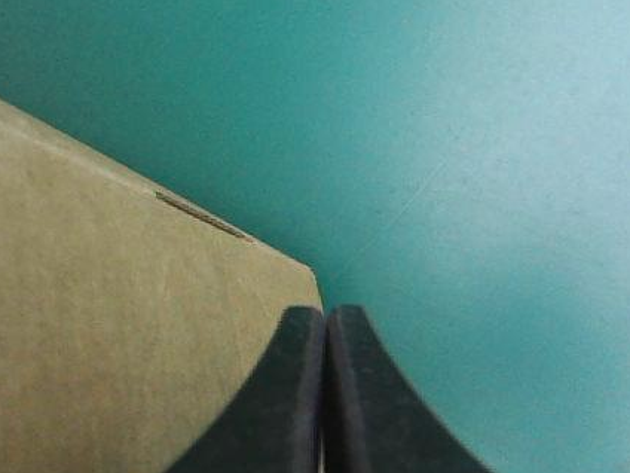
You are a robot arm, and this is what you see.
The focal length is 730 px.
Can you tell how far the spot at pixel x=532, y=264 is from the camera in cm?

26.3cm.

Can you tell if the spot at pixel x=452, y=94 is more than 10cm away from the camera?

Yep.

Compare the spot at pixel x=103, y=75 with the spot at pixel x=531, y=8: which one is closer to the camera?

The spot at pixel x=531, y=8.

